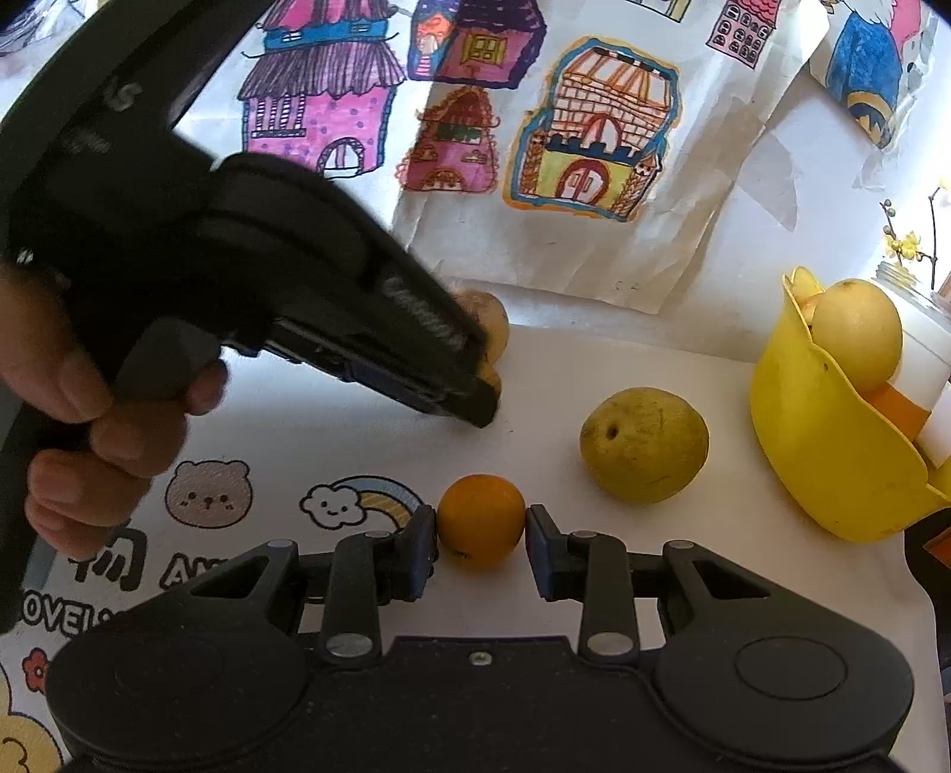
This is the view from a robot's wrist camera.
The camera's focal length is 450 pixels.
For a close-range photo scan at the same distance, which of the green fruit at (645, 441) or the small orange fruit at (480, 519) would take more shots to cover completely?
the green fruit
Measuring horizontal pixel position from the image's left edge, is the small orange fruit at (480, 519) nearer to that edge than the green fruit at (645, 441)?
yes
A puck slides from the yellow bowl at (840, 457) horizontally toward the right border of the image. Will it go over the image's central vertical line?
no
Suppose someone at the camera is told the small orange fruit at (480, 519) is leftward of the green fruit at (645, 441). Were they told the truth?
yes
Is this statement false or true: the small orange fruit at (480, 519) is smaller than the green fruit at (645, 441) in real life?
true
